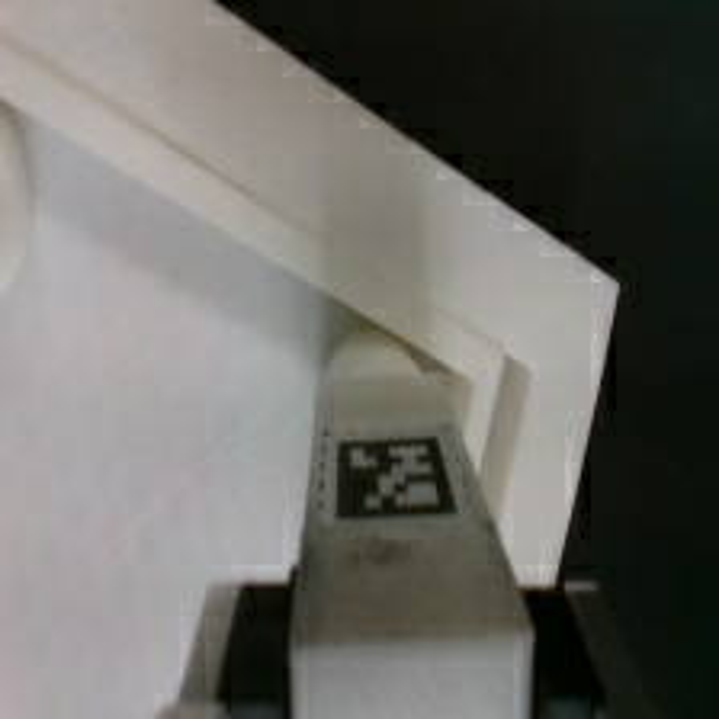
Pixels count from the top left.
Between pixel [499, 287] and pixel [678, 306], the one closer to the camera is pixel [499, 287].
The camera depth at pixel [129, 553] is 5.9 inches.
Of pixel [601, 383] and pixel [11, 165], the one in front from the camera's view is pixel [11, 165].
The direct distance between pixel [601, 383] and pixel [158, 65] works out to 5.7 inches.
The distance between the camera and pixel [649, 62] comes out to 6.3 inches.
Pixel [158, 65] appears at a camera distance of 4.5 inches.
